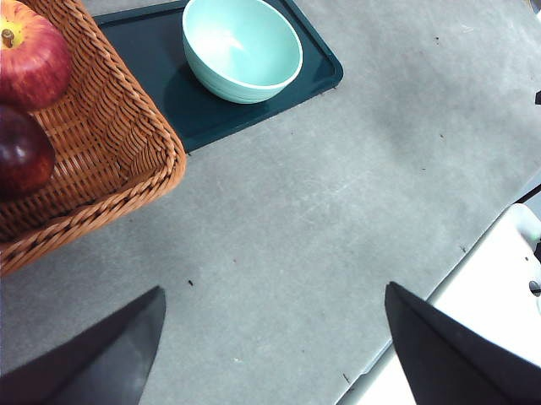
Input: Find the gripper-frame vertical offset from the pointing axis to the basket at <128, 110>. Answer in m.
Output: 0.03 m up.
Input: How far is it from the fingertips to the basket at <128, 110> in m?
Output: 0.24 m.
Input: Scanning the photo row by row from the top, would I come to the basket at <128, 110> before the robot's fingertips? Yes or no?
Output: Yes.
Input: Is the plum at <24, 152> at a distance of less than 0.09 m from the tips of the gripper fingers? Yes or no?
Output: No.
